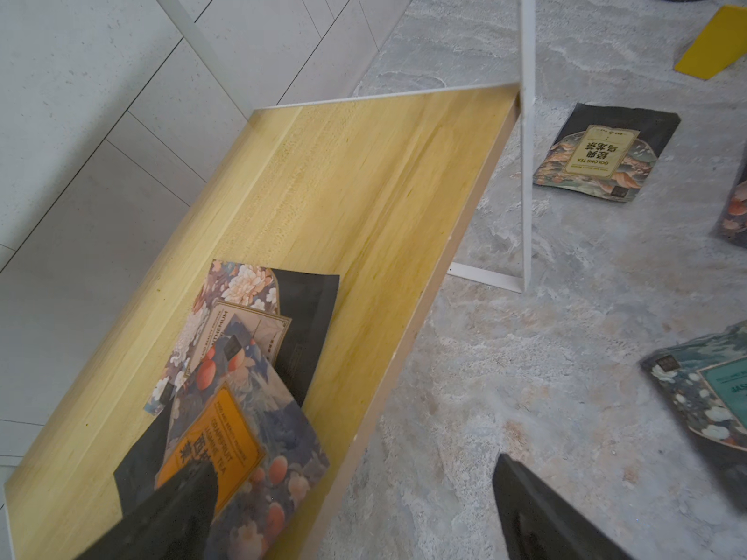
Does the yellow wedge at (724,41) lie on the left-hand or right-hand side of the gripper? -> Right
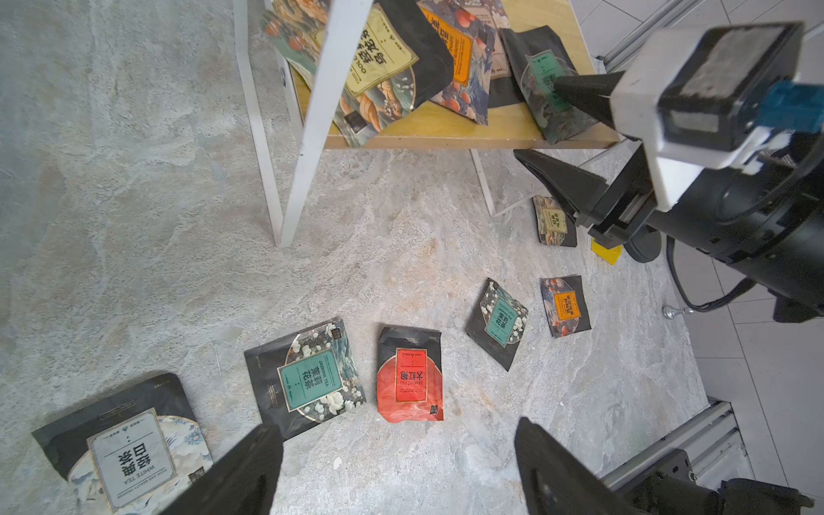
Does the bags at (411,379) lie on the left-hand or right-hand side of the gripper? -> Right
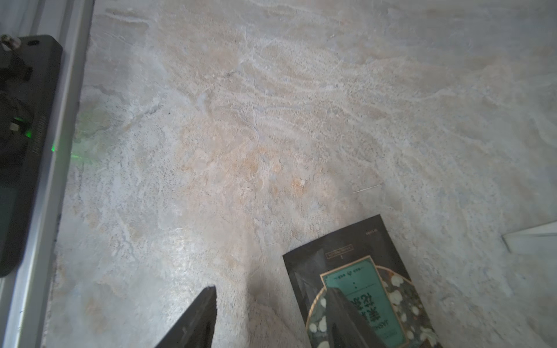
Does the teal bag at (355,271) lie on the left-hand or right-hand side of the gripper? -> Right
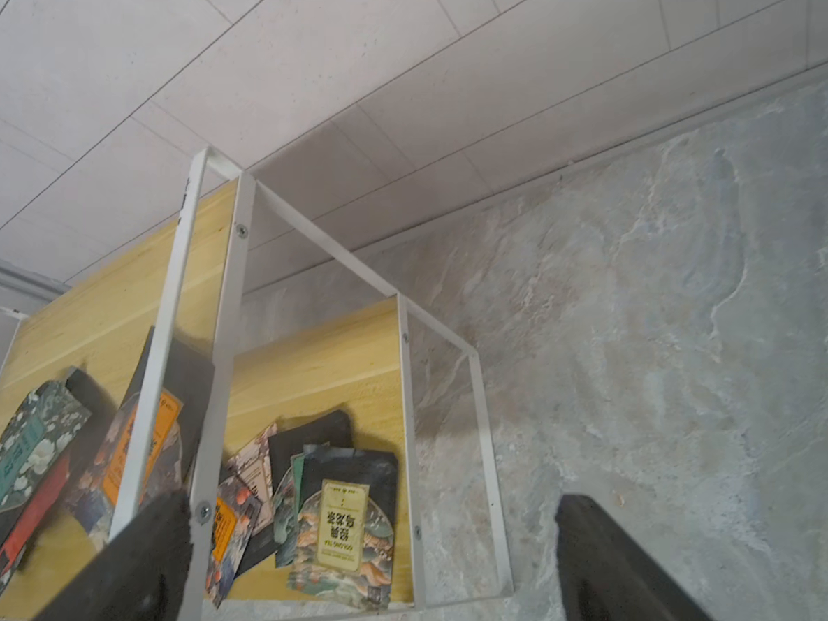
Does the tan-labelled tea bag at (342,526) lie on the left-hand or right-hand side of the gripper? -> Left
